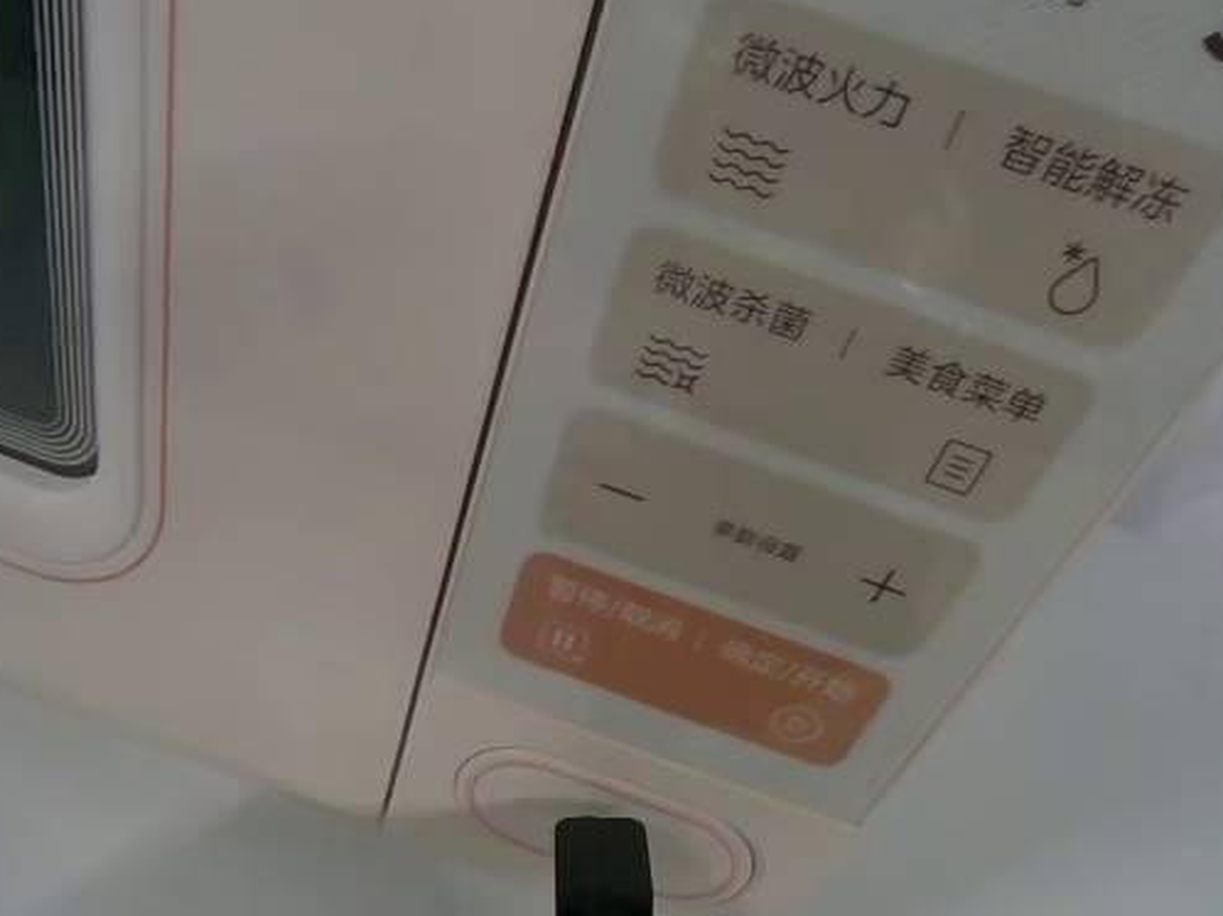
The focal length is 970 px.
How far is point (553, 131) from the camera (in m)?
0.111
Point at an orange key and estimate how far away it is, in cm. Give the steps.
Location: (688, 659)
Edges: (511, 598), (867, 726)
Span in pixels = sqrt((867 - 511)**2 + (726 - 598)**2) = 378 px
Actual span ~ 5.9 cm
Distance = focal length * actual span / span in pixels = 970 * 5.9 / 378 = 15.1 cm
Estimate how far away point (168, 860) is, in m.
0.195
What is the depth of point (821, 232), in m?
0.110
